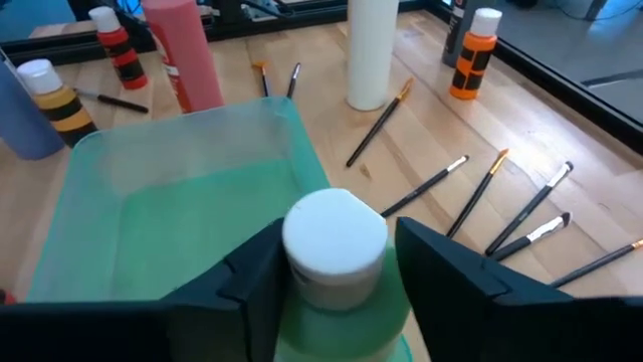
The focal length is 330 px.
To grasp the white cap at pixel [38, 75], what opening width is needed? 0.028 m
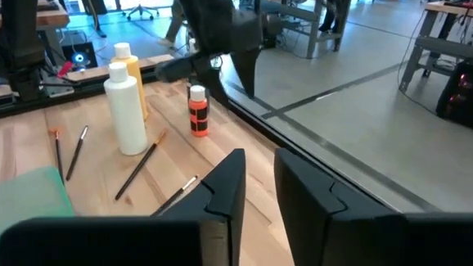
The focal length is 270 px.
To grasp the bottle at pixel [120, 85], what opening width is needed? 0.047 m
